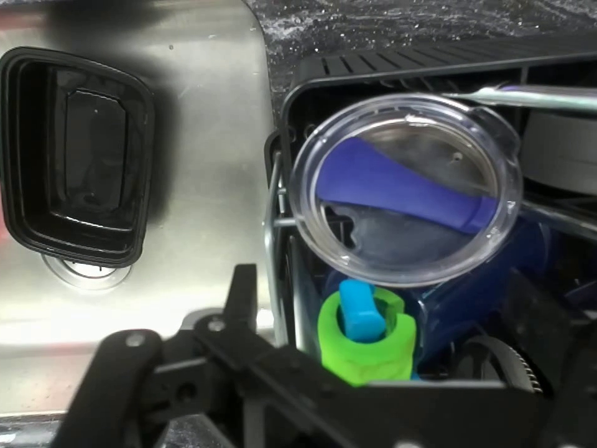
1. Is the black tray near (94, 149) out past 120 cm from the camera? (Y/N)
N
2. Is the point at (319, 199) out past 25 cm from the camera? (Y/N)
N
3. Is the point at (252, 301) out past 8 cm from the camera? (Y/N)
Y
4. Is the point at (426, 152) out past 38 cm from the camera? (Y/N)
N
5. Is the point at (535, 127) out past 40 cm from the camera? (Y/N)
N
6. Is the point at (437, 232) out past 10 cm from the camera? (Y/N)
Y
